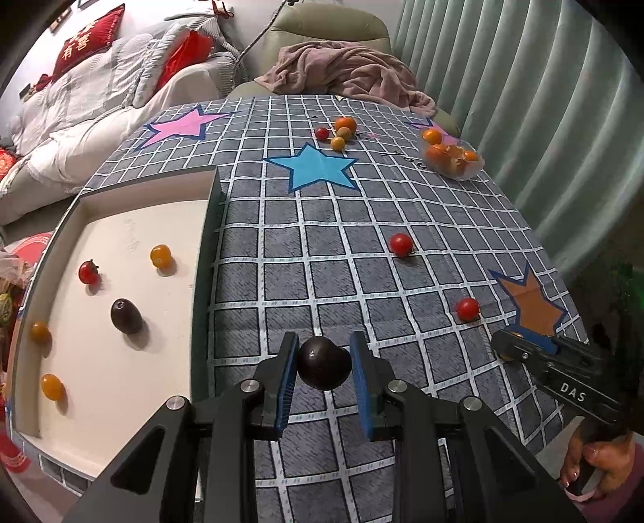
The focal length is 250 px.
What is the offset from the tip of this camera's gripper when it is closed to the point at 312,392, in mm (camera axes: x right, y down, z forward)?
(-8, 43, 21)

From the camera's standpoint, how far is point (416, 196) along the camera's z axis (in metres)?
0.30

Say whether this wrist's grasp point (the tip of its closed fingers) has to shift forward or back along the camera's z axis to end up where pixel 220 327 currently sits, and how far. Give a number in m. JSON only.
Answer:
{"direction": "forward", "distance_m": 0.037}

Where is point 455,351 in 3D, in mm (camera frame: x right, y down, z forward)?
(109, 64, 179)

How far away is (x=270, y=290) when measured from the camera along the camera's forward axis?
19.2 cm

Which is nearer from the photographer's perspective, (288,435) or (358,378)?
(358,378)

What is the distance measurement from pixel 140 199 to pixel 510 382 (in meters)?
0.43

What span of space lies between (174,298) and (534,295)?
0.39m

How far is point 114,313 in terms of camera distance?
0.13m

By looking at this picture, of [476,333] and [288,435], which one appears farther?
[476,333]

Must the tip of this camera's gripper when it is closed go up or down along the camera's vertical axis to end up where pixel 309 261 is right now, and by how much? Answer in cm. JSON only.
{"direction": "up", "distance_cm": 4.6}

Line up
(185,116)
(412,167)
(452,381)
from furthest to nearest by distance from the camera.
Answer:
1. (185,116)
2. (412,167)
3. (452,381)

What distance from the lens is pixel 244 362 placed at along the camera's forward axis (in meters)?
0.16

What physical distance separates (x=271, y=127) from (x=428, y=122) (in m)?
0.43

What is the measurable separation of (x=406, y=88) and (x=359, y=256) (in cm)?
108.1

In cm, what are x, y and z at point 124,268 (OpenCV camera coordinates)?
(-18.9, -0.7, 17.8)

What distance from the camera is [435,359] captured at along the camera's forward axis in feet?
0.57

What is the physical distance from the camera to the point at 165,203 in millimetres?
238

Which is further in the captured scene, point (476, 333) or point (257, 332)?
point (476, 333)

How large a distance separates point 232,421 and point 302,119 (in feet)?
1.64

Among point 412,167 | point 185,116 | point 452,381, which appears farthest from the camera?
point 185,116

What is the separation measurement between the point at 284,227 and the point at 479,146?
958 mm

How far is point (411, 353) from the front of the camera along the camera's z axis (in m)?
0.17

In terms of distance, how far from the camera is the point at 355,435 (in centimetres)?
13.7

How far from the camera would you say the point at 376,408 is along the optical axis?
7.1cm

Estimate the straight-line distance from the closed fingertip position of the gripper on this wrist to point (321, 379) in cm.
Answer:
2.8

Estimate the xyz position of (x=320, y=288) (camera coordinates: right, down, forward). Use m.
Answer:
(-0.004, 0.011, 0.200)
